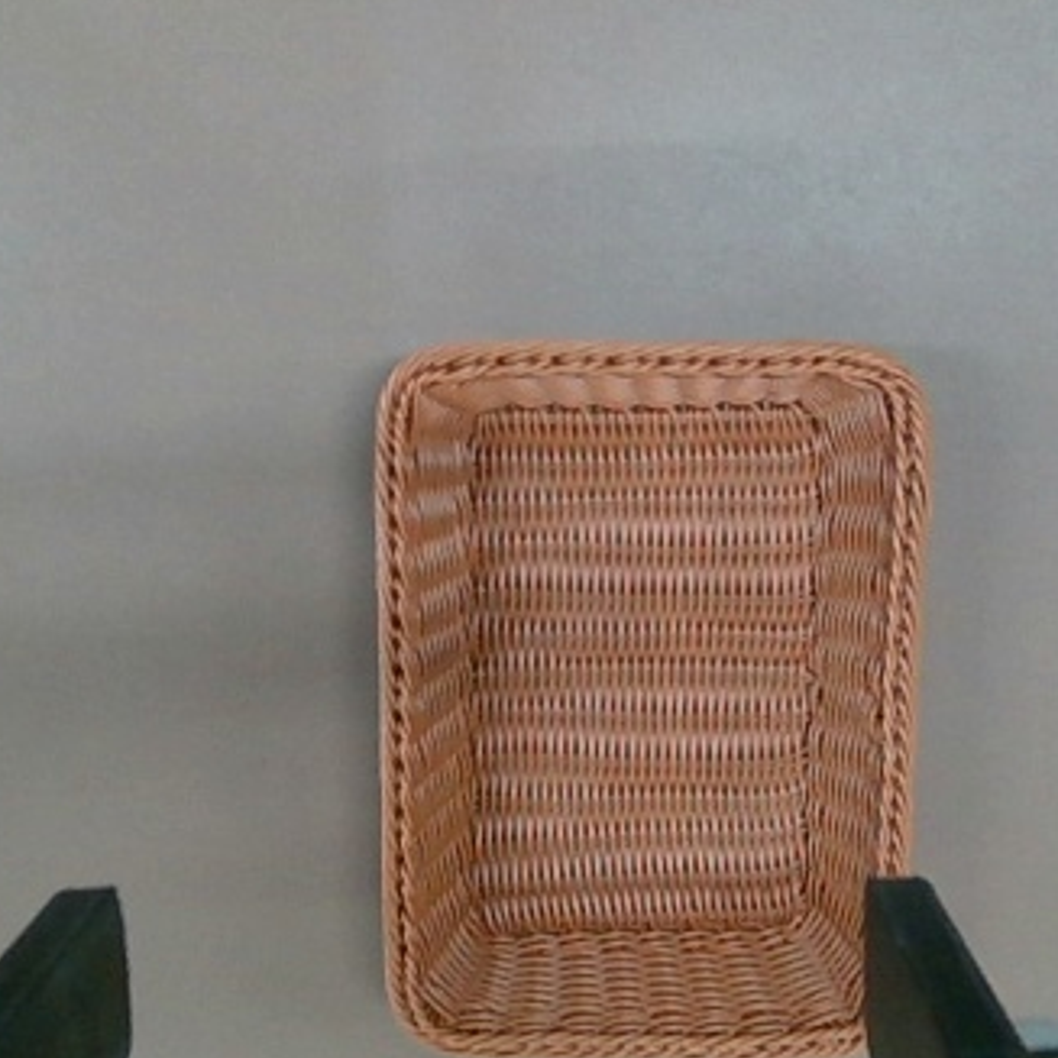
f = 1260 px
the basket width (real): 239 mm
